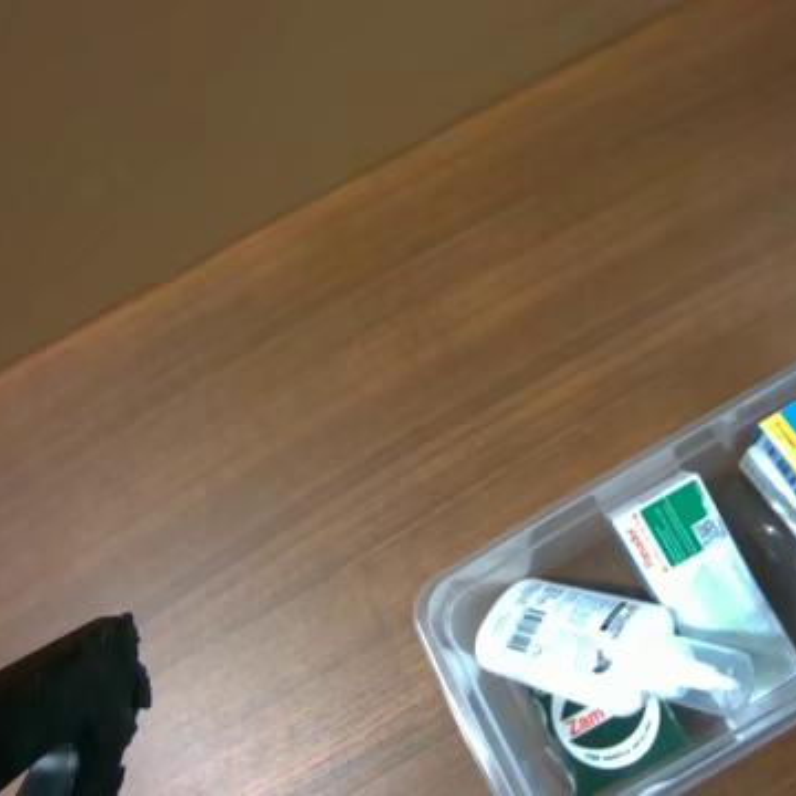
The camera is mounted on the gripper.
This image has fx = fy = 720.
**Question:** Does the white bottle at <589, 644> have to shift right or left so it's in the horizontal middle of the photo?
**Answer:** left

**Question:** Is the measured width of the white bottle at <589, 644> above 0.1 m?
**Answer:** no

